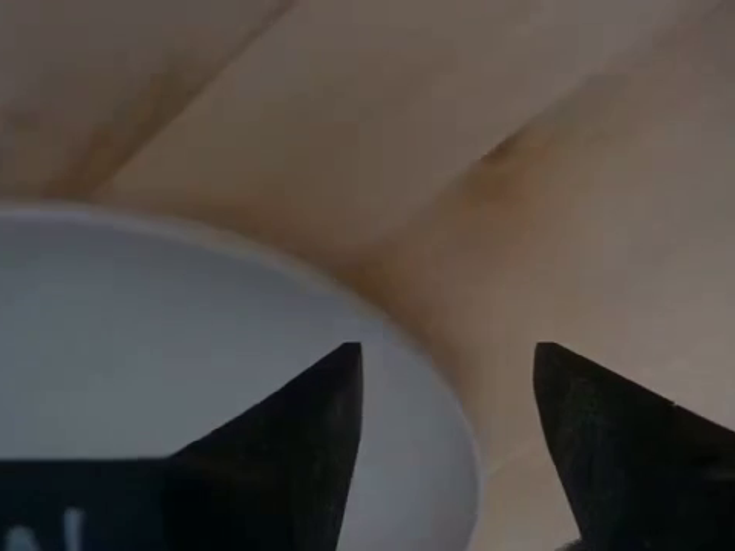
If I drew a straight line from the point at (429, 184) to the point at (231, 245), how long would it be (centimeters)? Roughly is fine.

5 cm

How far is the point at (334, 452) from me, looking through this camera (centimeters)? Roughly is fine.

8 cm

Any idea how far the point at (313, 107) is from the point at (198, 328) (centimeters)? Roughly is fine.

7 cm

